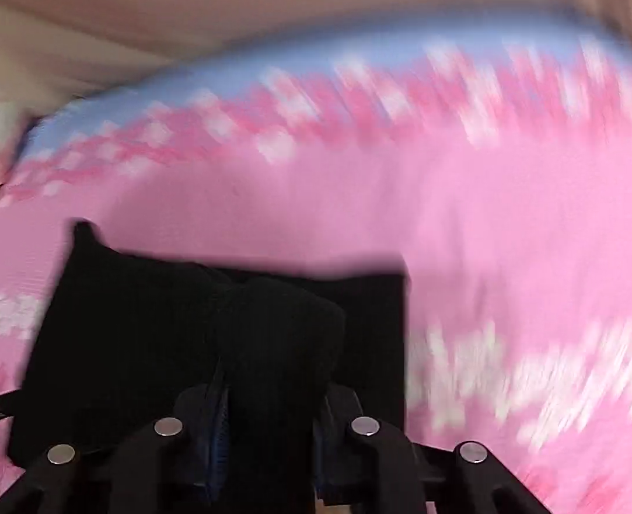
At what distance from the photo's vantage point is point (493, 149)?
0.276 m

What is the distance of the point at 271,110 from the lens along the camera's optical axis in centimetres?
37.9

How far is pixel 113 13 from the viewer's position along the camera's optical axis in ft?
1.074

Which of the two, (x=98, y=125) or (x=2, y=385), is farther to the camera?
(x=98, y=125)

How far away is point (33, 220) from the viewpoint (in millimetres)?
441

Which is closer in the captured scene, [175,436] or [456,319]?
[175,436]

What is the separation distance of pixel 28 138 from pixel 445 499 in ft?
3.163

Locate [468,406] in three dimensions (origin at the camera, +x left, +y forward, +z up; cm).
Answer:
(-9.2, 18.6, -8.6)

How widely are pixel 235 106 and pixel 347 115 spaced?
5.84 inches

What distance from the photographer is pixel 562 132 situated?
26.3 centimetres

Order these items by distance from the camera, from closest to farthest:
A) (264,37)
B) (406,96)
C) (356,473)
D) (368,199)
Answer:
(356,473)
(368,199)
(406,96)
(264,37)

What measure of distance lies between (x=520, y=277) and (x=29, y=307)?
52.3 centimetres

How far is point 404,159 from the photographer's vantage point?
29.6 cm

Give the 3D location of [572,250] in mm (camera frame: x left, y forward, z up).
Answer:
(-191, 217, 6)

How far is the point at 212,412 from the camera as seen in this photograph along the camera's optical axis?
0.087 meters

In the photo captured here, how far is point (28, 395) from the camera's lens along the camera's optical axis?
19.9 centimetres

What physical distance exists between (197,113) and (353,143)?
22.7cm

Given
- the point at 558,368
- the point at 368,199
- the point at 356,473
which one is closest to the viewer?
the point at 356,473

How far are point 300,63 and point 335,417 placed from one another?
1.388 ft

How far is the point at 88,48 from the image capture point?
1.339 ft

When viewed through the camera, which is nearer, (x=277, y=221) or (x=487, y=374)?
(x=487, y=374)

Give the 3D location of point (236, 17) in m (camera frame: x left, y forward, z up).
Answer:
(0.087, 0.363, 0.295)

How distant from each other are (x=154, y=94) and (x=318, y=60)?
276 millimetres
